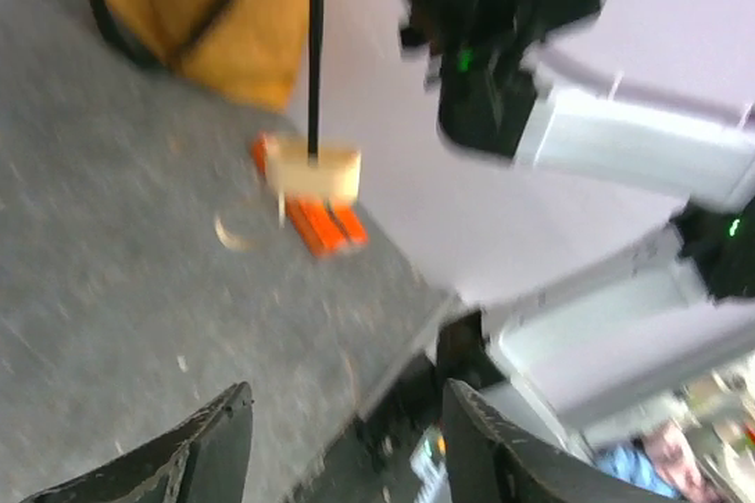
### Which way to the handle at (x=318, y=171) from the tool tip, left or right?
Should be left.

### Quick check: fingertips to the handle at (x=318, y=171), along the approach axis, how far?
Still 181 millimeters.

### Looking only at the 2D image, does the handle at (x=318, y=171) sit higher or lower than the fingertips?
The handle at (x=318, y=171) is higher in the 2D image.

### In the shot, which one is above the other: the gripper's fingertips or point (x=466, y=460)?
In the shot, the gripper's fingertips are above point (x=466, y=460).

